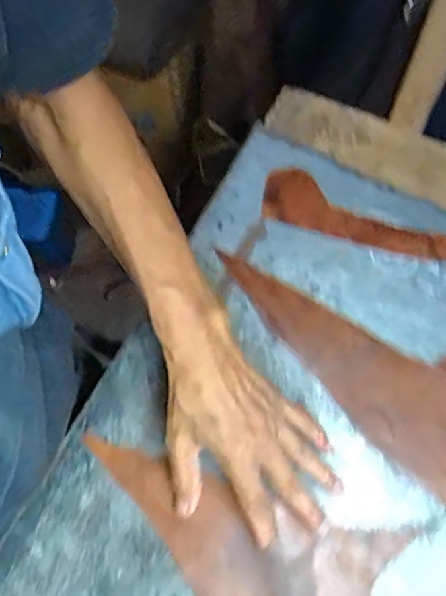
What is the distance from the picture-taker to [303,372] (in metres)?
0.45

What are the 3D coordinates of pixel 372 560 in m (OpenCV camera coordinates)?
(0.114, 0.200, 0.384)

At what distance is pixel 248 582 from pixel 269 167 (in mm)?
371

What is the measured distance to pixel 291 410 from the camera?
405mm

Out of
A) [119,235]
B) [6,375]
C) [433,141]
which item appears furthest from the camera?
[433,141]

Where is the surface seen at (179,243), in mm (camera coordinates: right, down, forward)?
(-31, -39, 379)

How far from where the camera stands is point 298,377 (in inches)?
17.53

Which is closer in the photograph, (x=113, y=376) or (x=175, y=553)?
(x=175, y=553)

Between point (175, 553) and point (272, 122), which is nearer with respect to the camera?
point (175, 553)

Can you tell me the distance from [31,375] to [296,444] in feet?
0.66

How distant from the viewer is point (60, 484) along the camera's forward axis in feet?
1.34

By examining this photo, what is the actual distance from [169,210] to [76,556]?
0.27 meters

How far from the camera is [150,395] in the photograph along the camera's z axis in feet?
1.44

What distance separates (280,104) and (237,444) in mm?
380

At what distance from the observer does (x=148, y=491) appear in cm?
40.7

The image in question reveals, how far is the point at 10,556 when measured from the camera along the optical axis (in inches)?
15.21

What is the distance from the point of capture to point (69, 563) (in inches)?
15.31

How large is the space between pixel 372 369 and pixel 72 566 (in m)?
0.28

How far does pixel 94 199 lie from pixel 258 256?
0.17 meters

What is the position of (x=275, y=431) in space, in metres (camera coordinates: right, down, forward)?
(0.040, 0.101, 0.387)

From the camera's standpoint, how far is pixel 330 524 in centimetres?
39.1

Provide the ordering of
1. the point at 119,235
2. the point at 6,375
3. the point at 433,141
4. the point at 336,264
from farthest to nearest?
the point at 433,141, the point at 336,264, the point at 119,235, the point at 6,375

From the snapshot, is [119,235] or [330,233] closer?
[119,235]
